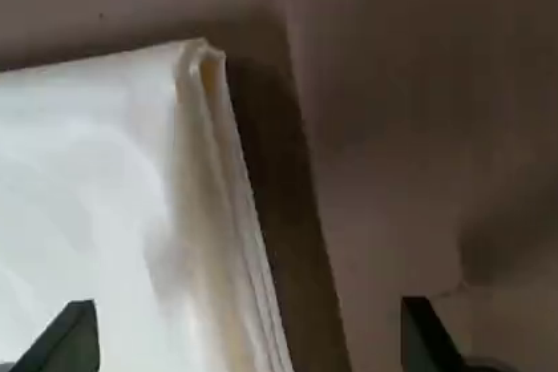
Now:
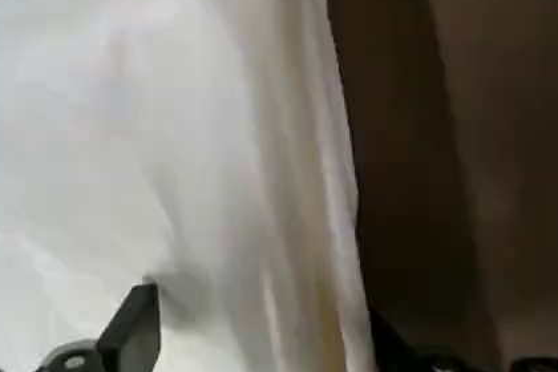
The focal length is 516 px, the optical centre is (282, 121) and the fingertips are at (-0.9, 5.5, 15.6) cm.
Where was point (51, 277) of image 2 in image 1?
[19, 289]
